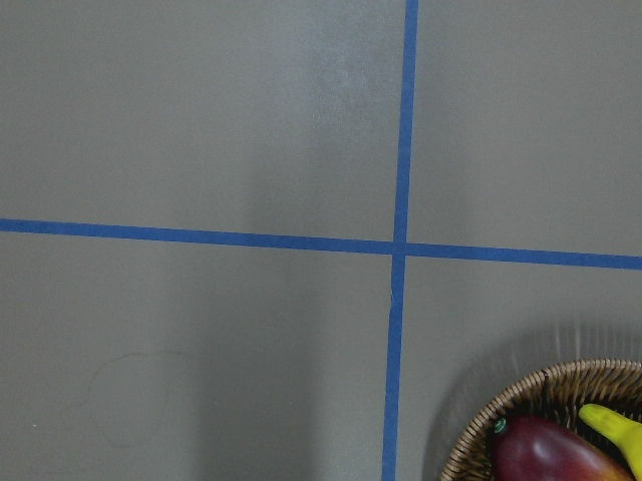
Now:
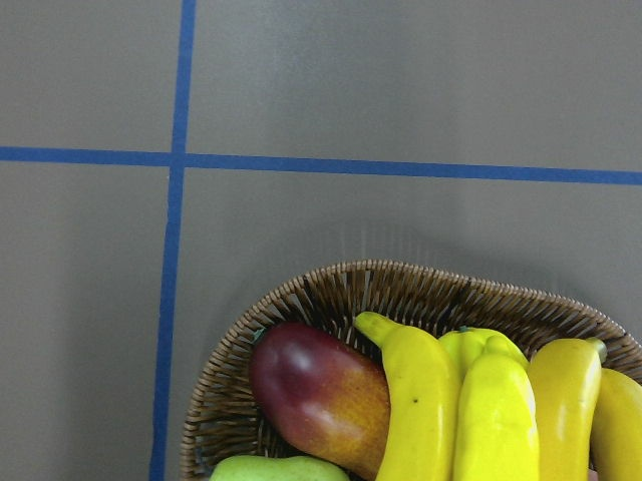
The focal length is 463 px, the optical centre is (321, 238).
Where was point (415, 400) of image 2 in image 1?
out of view
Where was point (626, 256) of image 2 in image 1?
out of view
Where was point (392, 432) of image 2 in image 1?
out of view
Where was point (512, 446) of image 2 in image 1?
out of view
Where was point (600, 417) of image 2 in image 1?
out of view
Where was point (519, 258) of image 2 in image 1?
out of view
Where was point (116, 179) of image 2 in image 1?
[346, 266]
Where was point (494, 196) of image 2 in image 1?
out of view
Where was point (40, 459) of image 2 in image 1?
out of view
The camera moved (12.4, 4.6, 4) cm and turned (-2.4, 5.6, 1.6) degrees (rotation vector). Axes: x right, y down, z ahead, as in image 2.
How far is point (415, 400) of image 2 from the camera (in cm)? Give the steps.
Match in image 1: out of view, so can't triangulate
Estimated depth ≈ 21.1 cm
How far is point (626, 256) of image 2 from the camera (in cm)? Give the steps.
Match in image 1: out of view, so can't triangulate
Estimated depth ≈ 34.2 cm
